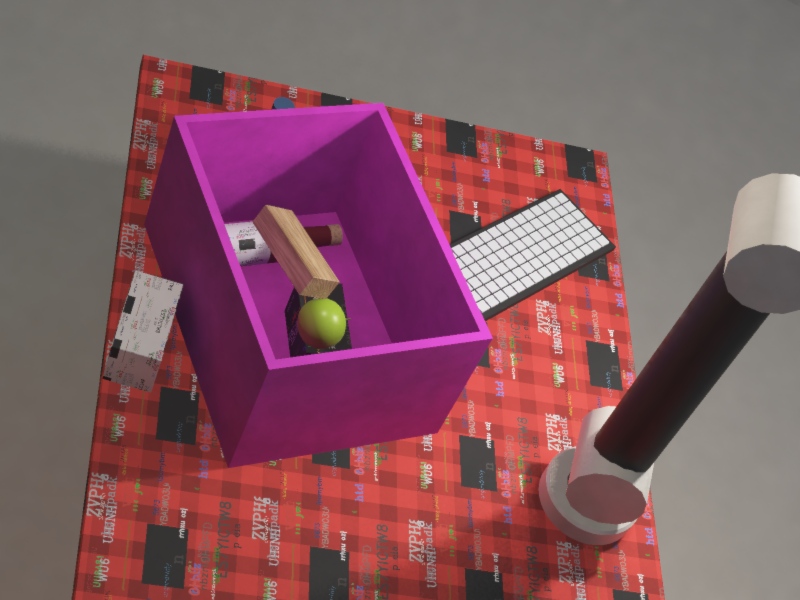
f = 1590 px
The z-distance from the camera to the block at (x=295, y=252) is 2.03 m.
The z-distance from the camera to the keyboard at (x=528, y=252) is 2.37 m.
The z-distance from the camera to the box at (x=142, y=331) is 2.01 m.
